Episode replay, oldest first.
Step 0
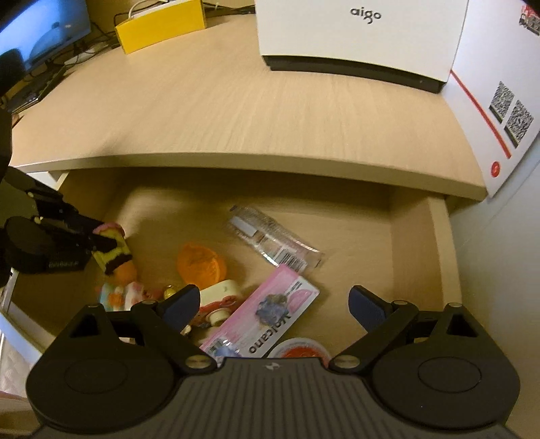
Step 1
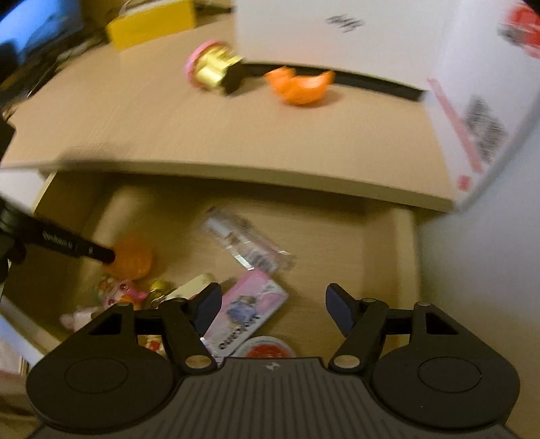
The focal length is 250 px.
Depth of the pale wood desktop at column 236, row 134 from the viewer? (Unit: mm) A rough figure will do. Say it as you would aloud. one hundred ninety-two millimetres
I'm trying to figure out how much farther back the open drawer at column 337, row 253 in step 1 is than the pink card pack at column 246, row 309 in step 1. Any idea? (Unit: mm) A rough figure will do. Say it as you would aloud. forty-eight millimetres
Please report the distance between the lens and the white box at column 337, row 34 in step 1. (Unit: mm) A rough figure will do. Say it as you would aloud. one hundred eighty-two millimetres
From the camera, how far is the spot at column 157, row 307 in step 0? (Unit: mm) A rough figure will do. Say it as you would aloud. eighty-nine millimetres
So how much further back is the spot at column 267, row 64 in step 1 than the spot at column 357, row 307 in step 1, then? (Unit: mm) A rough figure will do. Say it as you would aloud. one hundred twenty-nine millimetres
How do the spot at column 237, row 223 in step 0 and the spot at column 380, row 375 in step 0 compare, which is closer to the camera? the spot at column 380, row 375 in step 0
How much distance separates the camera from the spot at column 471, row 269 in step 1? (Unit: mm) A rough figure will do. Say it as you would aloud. one hundred forty-six millimetres
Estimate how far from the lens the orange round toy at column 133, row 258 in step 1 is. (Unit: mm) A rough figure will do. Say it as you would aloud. two hundred thirty-nine millimetres
